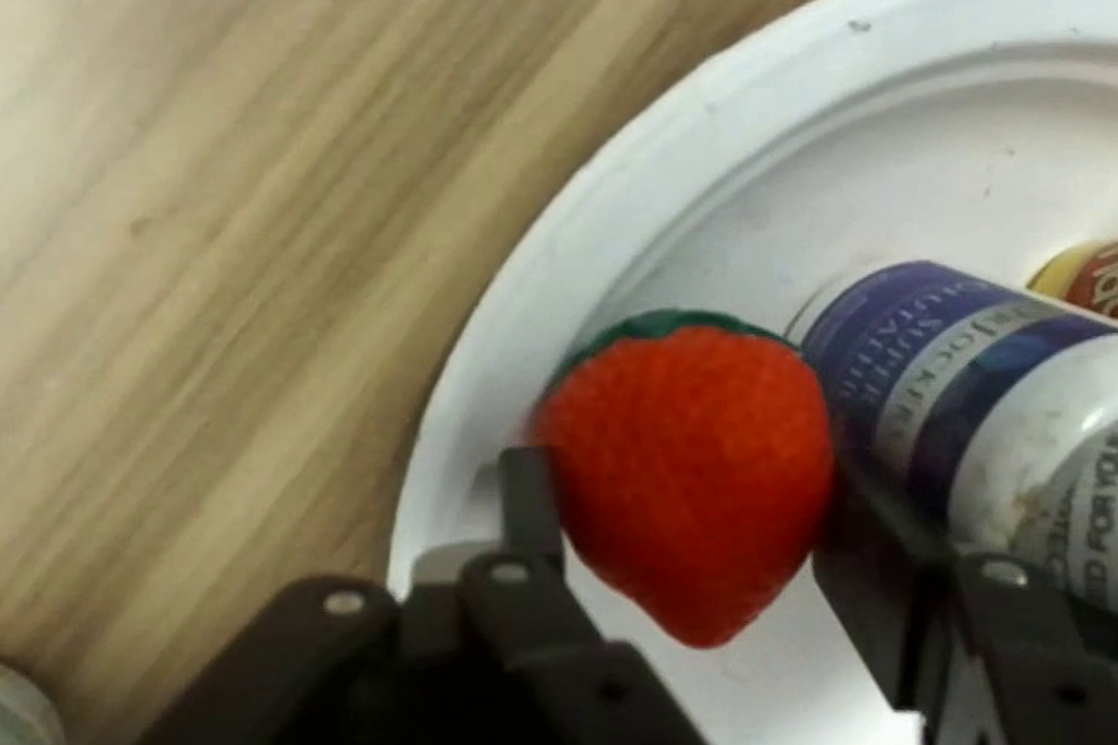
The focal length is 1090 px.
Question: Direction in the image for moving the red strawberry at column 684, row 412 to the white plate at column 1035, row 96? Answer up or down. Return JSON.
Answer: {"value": "up"}

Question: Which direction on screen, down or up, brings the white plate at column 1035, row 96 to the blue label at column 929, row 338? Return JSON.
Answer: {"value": "down"}

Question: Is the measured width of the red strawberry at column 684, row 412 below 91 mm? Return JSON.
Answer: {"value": true}

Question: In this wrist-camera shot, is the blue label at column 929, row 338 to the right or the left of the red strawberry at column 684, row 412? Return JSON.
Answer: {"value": "right"}

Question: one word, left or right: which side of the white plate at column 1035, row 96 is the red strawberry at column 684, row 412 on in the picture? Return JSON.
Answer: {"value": "left"}

